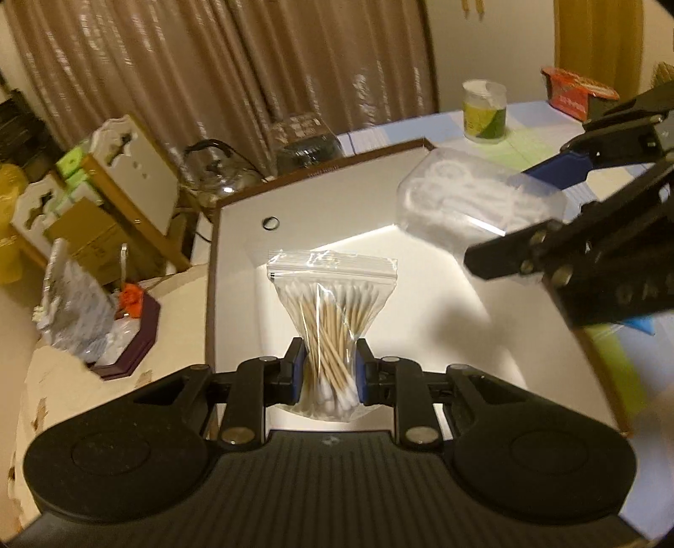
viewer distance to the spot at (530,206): 0.130 metres
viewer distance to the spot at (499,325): 0.275 metres
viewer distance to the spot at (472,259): 0.130 metres
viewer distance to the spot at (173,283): 0.870 metres
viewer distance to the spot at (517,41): 0.629 metres
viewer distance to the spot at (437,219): 0.147 metres
